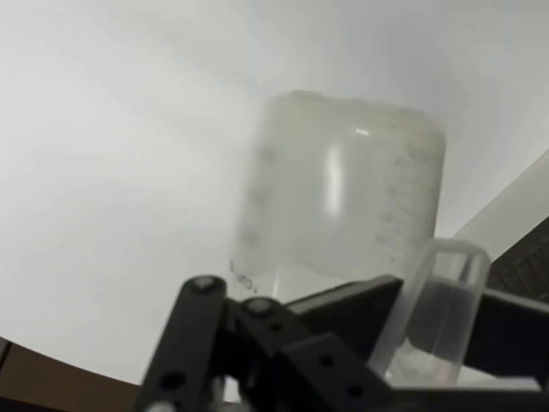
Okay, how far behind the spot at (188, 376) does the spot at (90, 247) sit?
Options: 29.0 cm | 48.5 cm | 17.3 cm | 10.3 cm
29.0 cm
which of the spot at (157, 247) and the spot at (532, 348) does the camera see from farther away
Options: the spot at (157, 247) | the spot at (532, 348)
the spot at (157, 247)
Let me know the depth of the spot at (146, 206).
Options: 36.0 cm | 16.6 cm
36.0 cm
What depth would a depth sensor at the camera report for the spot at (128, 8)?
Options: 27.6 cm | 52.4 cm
27.6 cm
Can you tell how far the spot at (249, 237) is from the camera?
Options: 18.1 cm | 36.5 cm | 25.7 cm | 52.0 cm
36.5 cm
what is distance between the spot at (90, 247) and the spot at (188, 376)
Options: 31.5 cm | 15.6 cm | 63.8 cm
31.5 cm
